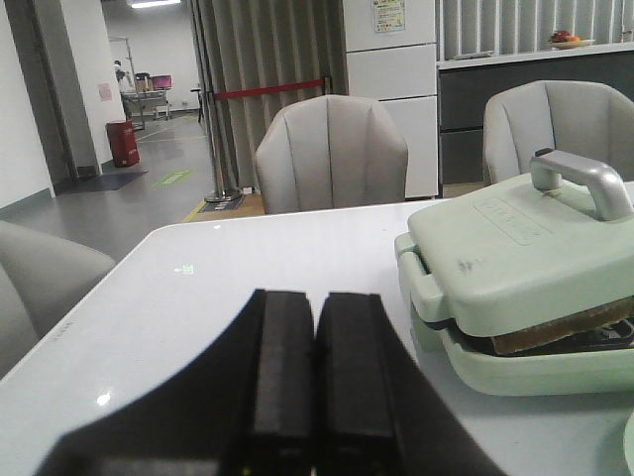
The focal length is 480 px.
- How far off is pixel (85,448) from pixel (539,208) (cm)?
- 43.9 cm
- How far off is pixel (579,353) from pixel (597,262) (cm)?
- 6.6 cm
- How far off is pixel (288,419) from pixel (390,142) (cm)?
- 146.6 cm
